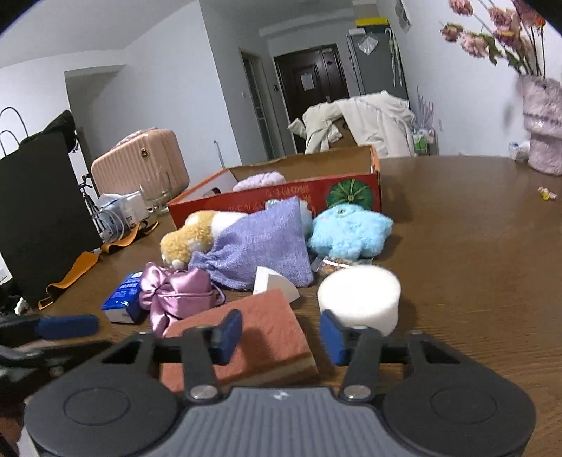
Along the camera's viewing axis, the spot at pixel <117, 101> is 2.7m out.
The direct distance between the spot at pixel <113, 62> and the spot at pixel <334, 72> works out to 3.6m.
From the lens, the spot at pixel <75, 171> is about 2.1m away.
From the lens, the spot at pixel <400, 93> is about 2.3m away.
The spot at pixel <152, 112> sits 2.7m from the camera.
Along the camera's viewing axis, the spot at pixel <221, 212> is 0.3m out.
